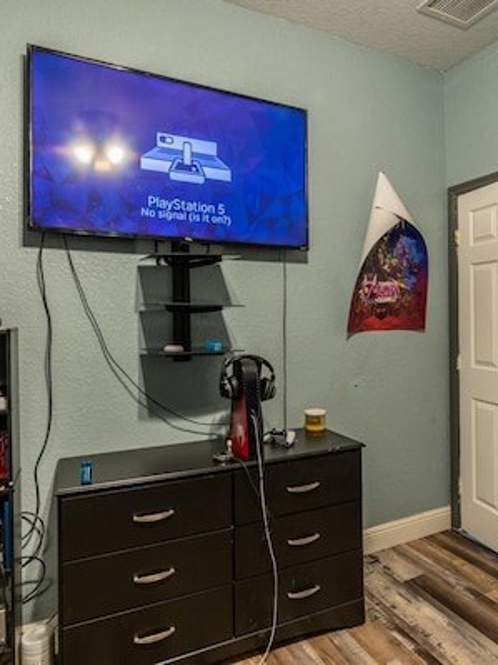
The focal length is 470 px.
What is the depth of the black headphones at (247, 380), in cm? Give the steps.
Endpoints: (219, 377), (275, 377)
Actual span ≈ 24.5 cm
Span in pixels = 275 - 219 = 56 px
Distance = focal length * actual span / span in pixels = 470 * 24.5 / 56 = 205.6 cm
